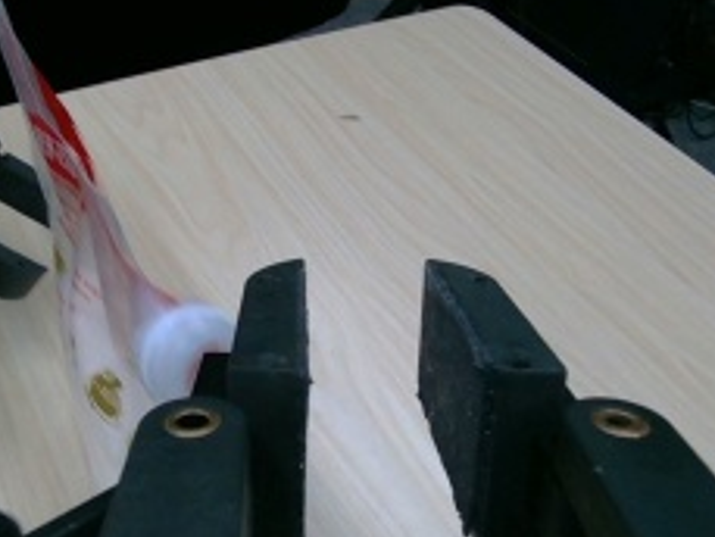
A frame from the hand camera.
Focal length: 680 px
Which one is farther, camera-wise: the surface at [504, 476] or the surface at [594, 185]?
Probably the surface at [594, 185].
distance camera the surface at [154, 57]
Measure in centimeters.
I'd say 134 centimeters.
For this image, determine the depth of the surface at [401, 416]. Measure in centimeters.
34 centimeters from the camera.
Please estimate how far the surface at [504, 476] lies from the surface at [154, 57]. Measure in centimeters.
I get 141 centimeters.
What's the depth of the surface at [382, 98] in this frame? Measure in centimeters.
The surface at [382, 98] sits about 53 centimeters away.
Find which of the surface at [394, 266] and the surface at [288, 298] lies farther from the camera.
The surface at [394, 266] is farther.
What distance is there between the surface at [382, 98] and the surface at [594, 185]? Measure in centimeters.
About 17 centimeters.
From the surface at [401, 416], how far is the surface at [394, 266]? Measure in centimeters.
10 centimeters or so.
